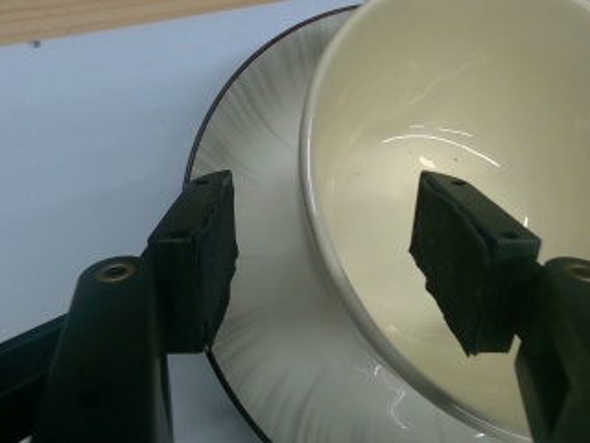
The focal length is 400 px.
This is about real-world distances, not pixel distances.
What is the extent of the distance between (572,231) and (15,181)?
0.209m

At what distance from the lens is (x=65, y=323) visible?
6.2 cm

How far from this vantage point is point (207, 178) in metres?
0.103

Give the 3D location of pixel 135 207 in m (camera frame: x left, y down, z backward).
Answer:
(0.058, -0.005, -0.147)

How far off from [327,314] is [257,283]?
0.091 ft

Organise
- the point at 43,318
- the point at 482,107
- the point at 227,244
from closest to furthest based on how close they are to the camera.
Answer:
the point at 227,244, the point at 43,318, the point at 482,107

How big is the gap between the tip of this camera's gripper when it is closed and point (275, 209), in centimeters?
4.2

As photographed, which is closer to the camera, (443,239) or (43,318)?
(443,239)

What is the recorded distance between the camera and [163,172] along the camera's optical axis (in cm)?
15.3

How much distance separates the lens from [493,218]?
0.259ft

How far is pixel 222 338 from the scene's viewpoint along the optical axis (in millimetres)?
117

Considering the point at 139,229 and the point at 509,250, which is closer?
the point at 509,250

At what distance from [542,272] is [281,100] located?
0.355 ft

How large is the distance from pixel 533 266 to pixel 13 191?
159 millimetres

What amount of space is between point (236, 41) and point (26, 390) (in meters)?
0.155

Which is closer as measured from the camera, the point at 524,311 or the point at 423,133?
the point at 524,311

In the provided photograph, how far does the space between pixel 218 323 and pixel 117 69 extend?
122mm

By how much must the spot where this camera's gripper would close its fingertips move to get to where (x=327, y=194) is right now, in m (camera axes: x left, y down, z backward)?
(-0.007, -0.006, -0.048)

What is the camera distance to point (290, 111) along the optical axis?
154 mm

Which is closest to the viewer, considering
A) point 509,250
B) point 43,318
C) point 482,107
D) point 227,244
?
point 509,250

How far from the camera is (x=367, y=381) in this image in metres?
0.139

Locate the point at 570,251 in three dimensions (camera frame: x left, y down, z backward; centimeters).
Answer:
(-10.9, 1.2, -15.7)

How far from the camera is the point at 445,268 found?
9.0 cm

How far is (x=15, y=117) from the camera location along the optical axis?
0.484ft

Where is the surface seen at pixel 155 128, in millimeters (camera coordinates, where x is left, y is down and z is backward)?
(54, -36, -157)

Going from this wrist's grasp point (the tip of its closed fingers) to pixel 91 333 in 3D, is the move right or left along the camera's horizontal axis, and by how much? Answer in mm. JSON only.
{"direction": "left", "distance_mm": 36}

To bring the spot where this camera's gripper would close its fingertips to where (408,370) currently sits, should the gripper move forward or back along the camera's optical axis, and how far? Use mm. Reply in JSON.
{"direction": "back", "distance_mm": 32}
